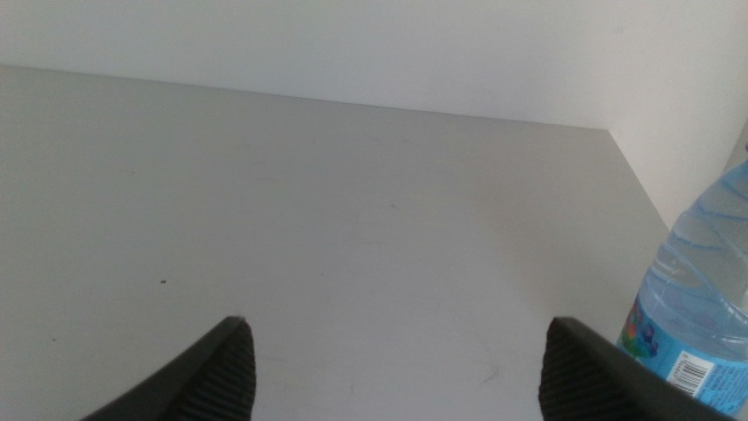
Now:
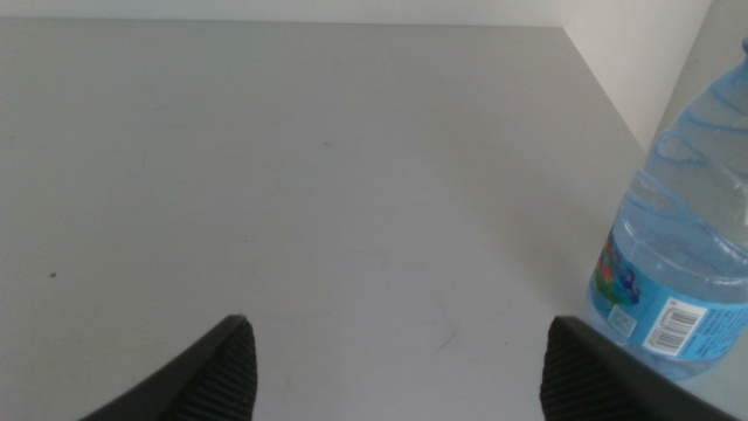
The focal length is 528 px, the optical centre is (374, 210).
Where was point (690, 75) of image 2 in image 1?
hidden
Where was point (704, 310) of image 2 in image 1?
[711, 365]
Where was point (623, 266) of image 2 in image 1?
[645, 322]
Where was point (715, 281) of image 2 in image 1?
[721, 338]
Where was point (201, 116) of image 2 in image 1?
[288, 170]
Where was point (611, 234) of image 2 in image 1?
[637, 296]
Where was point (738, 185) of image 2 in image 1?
[738, 257]
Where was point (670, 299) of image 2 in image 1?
[682, 352]
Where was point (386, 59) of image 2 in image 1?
[448, 141]
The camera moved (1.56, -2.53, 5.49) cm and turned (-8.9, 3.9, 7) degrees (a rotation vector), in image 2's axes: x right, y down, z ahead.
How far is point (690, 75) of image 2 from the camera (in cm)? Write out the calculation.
In image 1: hidden, so can't triangulate
Depth by eye ≈ 59.2 cm
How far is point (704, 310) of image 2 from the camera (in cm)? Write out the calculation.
In image 1: (711, 365)
Lens distortion: small
Without the rotation = (711, 365) rotated by (8.9, -3.9, -7) degrees = (665, 238)
Parallax in y = 238 - 310 = -72 px
Pixels from centre = 238 - 210 = 28 px
Depth = (focal length * move down - pixels from centre * move ahead) / parallax = (528 * (-2.53) - 28 * 5.49) / (-72) = (-1335.84 - 153.72) / (-72) = -1489.56 / (-72) = 20.7 cm
